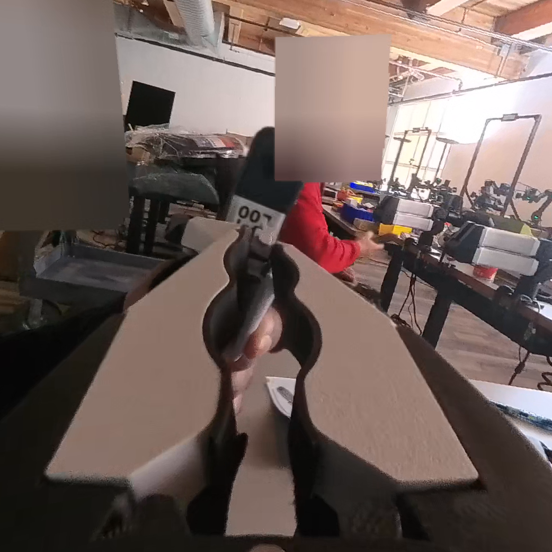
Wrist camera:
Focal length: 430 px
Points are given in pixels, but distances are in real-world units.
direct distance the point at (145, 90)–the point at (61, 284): 2815 millimeters.
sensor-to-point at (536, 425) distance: 653 millimeters.
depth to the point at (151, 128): 1880 millimeters.
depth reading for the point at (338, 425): 73 millimeters.
